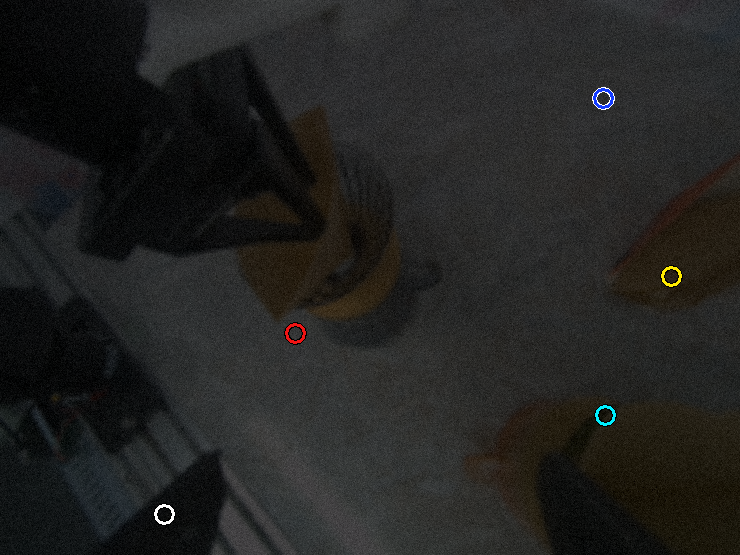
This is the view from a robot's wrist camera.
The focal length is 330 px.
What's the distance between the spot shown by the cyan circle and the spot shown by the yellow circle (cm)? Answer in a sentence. The vector from the spot shown by the cyan circle to the spot shown by the yellow circle has a length of 21.3 centimeters.
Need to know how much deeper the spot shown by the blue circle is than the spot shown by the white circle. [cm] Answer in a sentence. Taking the spot shown by the white circle as the reference, the spot shown by the blue circle is farther away by 34.0 centimeters.
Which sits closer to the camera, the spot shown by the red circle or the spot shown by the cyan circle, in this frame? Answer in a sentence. Weighing the spot shown by the red circle against the spot shown by the cyan circle for camera distance, the nearer is the spot shown by the cyan circle.
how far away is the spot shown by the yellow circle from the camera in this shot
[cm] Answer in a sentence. Measured from the camera, the spot shown by the yellow circle is 28.1 centimeters away.
